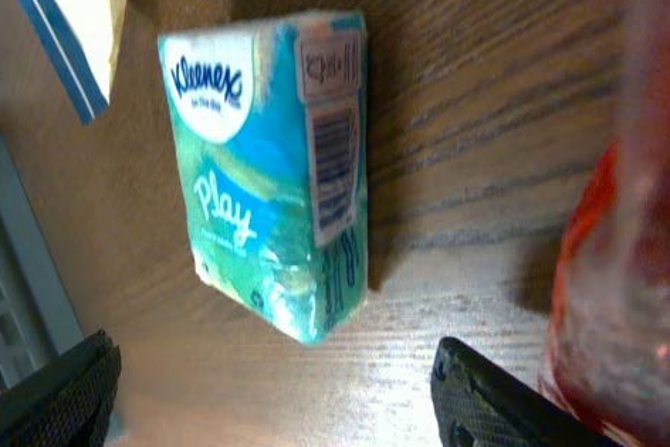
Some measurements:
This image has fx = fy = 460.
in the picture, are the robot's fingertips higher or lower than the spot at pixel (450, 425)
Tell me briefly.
The robot's fingertips are higher in the picture.
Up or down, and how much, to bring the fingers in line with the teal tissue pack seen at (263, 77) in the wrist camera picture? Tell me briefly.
A correction of 0.053 m up.
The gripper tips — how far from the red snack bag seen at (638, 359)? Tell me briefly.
Around 0.066 m to the red snack bag.
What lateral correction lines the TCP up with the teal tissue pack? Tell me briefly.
0.002 m to the left or so.
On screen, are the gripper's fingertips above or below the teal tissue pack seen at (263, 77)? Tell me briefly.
In the frame, the gripper's fingertips are below the teal tissue pack seen at (263, 77).
